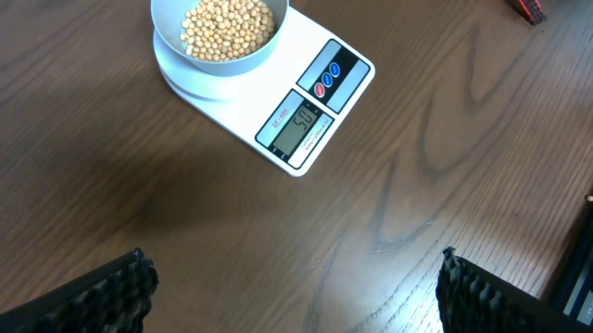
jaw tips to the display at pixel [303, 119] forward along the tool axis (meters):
0.227
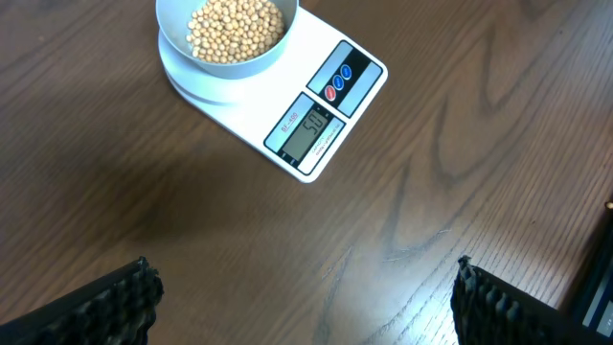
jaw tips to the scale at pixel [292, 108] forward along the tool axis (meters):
0.233
